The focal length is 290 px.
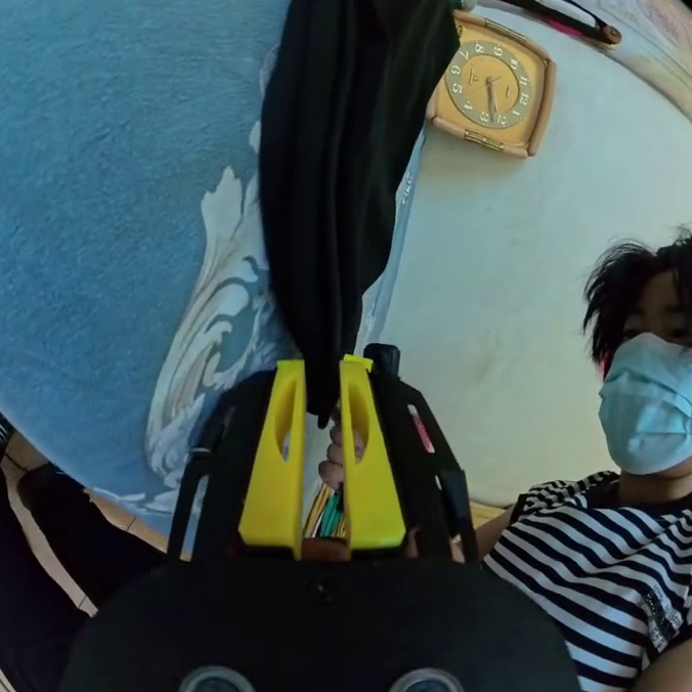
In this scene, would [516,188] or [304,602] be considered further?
[516,188]

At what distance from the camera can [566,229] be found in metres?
0.68

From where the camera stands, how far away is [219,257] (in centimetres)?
9.7

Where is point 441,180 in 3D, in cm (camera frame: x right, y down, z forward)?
(26.6, -45.5, 70.9)

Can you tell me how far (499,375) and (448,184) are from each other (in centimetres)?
73.0

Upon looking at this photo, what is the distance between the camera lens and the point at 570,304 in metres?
0.81

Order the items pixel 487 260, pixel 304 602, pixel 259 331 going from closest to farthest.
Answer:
pixel 304 602, pixel 259 331, pixel 487 260

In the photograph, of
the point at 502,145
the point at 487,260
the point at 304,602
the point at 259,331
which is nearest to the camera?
the point at 304,602

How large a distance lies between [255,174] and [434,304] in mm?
922

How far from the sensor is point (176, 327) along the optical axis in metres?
0.09

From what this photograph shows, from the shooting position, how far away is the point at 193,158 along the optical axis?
6.9cm

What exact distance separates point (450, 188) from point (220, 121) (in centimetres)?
81.2

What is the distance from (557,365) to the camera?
0.96 meters

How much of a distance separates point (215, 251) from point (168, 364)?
0.04m

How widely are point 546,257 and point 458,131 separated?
1.498 ft

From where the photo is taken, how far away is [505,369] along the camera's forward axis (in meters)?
1.04

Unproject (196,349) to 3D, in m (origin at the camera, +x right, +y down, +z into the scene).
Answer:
(-0.055, 0.001, 0.098)

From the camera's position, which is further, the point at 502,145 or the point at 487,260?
the point at 487,260

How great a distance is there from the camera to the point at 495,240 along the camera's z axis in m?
0.77

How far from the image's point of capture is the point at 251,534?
0.06m

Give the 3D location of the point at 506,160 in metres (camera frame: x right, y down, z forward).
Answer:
(0.433, -0.502, 0.626)

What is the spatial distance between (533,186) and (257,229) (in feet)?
2.85
